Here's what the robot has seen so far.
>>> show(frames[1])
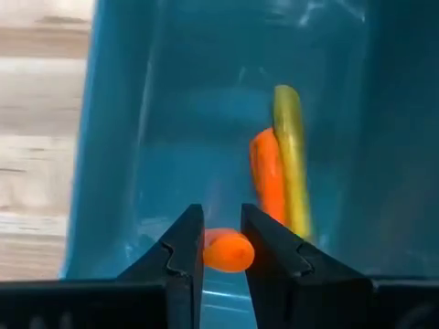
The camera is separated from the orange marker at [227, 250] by 3.4 inches.
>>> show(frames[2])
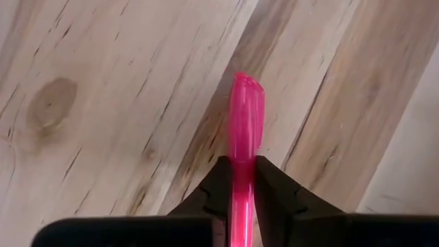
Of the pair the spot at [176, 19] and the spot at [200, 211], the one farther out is the spot at [176, 19].
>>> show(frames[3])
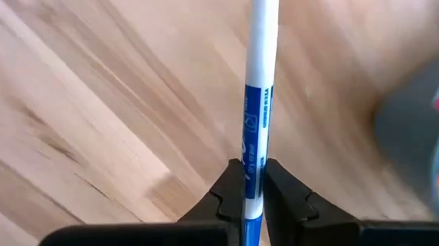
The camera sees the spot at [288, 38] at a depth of 7.1 inches.
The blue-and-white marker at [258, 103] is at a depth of 3.5 inches.
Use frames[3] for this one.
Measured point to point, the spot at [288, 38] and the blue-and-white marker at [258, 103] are 4.4 inches apart.
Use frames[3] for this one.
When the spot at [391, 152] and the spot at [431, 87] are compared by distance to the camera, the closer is the spot at [431, 87].
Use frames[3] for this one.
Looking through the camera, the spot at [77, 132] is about 7.7 inches away.
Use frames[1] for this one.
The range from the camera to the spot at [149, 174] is 6.5 inches.
